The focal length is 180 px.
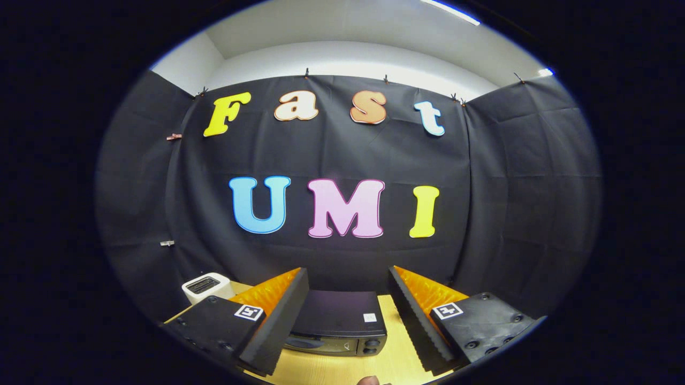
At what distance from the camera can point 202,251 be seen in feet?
2.522

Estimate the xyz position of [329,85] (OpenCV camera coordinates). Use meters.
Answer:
(-0.110, -0.795, 0.849)

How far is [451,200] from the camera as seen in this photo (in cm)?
90.0

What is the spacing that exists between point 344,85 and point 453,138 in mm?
786

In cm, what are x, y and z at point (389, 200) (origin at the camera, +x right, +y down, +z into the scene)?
(21.2, 0.7, 87.0)

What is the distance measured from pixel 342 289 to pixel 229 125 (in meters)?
1.281

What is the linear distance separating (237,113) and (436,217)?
1.388m

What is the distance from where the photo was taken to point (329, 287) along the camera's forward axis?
2.742 feet

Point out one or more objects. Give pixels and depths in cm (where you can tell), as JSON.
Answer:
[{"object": "white toaster-like appliance", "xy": [206, 286]}, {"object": "black cloth wall", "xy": [342, 160], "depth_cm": 85.4}, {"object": "wooden table", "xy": [393, 355]}, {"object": "black toaster oven", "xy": [338, 323], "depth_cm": 32.1}]

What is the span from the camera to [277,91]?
82.5 cm

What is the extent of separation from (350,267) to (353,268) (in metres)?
0.017

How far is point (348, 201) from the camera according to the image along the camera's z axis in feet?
2.800

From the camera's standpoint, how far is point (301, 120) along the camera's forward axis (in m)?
0.839

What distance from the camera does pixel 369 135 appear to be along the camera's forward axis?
2.852 ft

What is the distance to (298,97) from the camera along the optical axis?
839 millimetres
